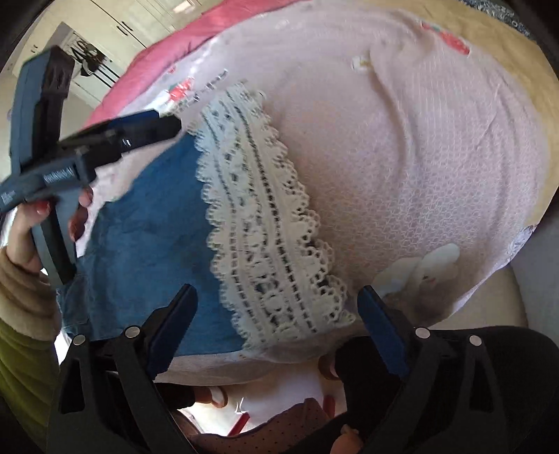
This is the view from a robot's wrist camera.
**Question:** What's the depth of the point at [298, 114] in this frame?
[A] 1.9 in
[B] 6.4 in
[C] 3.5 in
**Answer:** [B] 6.4 in

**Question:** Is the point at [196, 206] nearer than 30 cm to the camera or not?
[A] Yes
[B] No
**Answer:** [A] Yes

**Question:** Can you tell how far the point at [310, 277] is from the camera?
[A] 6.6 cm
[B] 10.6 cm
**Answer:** [B] 10.6 cm

